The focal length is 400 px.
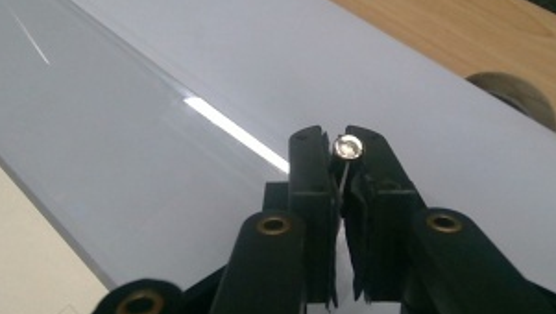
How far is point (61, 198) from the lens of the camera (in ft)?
0.491

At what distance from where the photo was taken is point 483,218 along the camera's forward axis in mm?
145

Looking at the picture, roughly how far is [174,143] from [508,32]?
0.189 meters

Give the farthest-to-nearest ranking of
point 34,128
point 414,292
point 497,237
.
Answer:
point 34,128, point 497,237, point 414,292

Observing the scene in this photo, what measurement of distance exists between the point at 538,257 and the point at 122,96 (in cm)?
17.1

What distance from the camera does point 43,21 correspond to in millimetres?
193

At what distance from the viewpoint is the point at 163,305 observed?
5.7cm

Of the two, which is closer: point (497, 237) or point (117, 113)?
point (497, 237)

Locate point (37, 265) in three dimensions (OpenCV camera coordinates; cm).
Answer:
(-7.9, 3.5, 13.8)

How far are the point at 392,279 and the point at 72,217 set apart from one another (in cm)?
11.6

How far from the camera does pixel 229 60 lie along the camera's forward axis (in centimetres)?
18.1

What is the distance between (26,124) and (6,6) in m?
0.076

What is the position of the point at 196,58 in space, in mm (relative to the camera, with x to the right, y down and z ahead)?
(-37, -45, 182)

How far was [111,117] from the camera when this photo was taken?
0.546ft

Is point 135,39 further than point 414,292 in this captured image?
Yes

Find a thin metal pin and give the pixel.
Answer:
(348, 150)

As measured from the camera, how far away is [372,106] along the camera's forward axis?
16.8 cm

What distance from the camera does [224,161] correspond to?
0.157 meters
